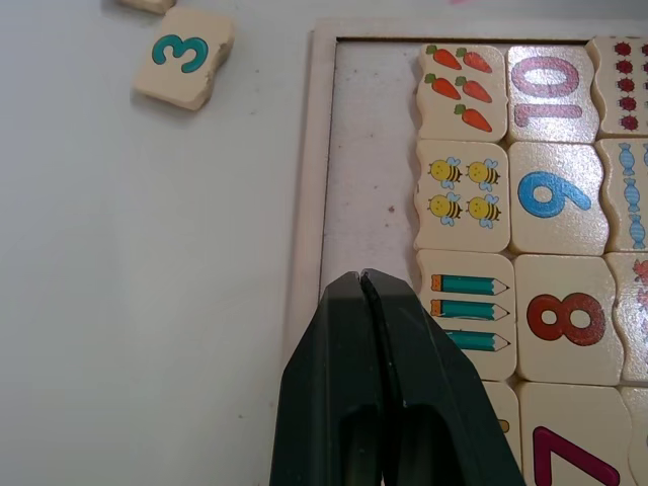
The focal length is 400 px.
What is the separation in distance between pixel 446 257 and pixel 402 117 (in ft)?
0.162

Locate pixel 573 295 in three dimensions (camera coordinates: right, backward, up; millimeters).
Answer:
(70, -112, -15)

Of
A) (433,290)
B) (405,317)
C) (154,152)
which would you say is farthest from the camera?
(154,152)

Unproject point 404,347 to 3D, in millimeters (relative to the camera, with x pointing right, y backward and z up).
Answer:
(13, -67, -18)

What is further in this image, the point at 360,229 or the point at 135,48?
the point at 135,48

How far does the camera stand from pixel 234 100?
0.139 m

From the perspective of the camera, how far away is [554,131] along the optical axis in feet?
0.408

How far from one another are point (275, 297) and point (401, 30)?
104 millimetres

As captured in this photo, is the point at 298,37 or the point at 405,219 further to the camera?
the point at 298,37

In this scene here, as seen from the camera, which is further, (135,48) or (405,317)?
(135,48)

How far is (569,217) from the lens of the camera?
0.385 feet

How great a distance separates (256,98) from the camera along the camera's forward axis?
0.457 ft

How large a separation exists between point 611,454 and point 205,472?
0.352ft

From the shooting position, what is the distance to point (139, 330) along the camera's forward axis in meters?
0.120

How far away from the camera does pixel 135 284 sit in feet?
0.407

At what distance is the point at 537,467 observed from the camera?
3.99 inches

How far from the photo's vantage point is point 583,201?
11.8 cm

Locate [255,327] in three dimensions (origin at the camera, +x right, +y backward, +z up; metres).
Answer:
(-0.021, -0.119, -0.025)

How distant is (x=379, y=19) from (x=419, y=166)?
0.198ft

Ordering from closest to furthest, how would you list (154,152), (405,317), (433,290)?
(405,317) < (433,290) < (154,152)

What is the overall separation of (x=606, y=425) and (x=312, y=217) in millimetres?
98

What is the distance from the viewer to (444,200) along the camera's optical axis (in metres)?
0.121
